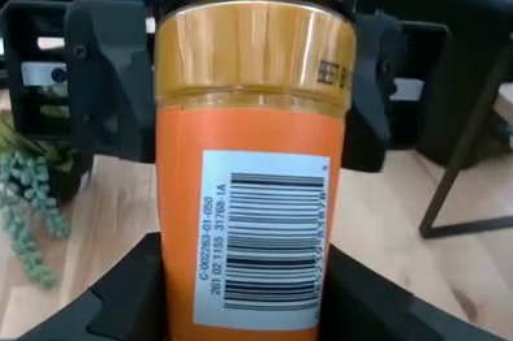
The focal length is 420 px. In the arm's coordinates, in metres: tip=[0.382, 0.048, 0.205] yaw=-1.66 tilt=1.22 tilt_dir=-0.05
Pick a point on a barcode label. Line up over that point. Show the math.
Barcode label: at (262, 249)
Where the gripper would land: (239, 256)
Gap right in the picture ≈ 0.005 m
Gap up in the picture ≈ -0.020 m
Picture right, in the arm's axes = (cos(yaw), sin(yaw)) = (cos(-1.66), sin(-1.66)) = (-0.089, -0.996)
Picture up, in the arm's axes = (-sin(yaw), cos(yaw)) = (0.996, -0.089)
Move = gap right · picture right + gap up · picture up = 0.005 · (-0.089, -0.996) + (-0.020) · (0.996, -0.089) = (-0.020, -0.003) m
Goal = tip + move = (0.382, 0.048) + (-0.020, -0.003) = (0.362, 0.045) m
Distance to move = √((-0.020)² + (-0.003)²) = 0.02022 m
Already lined up (within 0.02 m)? 0.02022 ≥ 0.02, so no
